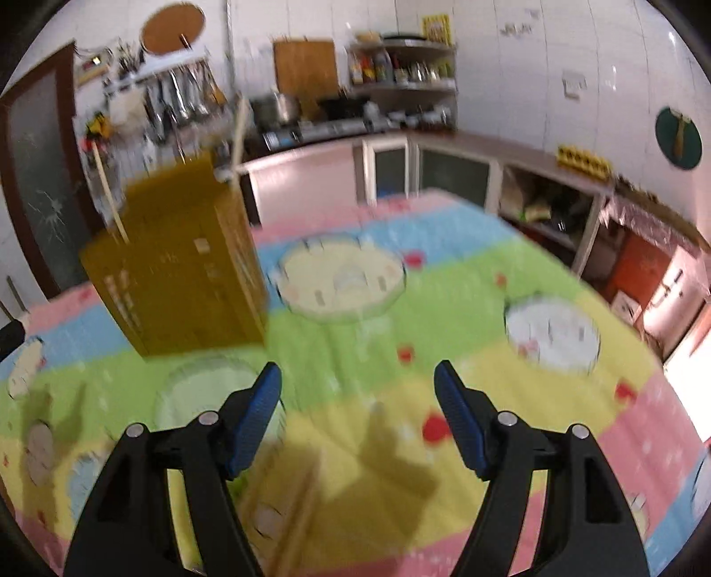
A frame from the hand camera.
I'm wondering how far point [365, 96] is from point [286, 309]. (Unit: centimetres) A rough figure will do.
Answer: 144 centimetres
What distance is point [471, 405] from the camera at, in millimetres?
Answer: 81 millimetres
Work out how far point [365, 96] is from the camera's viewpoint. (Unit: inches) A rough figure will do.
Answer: 48 inches
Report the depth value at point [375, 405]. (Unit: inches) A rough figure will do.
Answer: 7 inches
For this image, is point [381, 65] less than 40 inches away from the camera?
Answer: No
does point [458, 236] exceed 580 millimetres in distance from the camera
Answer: No
